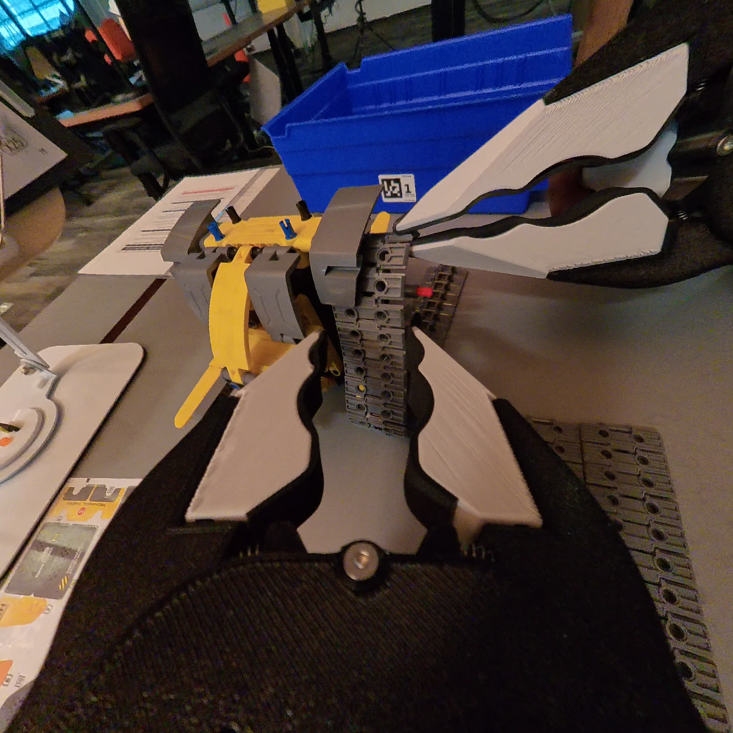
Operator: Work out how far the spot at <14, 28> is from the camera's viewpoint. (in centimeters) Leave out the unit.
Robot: 411.0
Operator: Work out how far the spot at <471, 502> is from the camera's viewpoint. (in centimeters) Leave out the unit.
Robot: 6.6
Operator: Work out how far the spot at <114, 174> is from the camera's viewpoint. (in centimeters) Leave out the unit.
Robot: 341.1
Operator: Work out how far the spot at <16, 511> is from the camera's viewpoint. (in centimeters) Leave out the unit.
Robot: 23.5
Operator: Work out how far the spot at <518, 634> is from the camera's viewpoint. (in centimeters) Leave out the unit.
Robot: 4.4
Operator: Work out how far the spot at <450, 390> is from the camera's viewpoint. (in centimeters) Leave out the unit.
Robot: 9.7
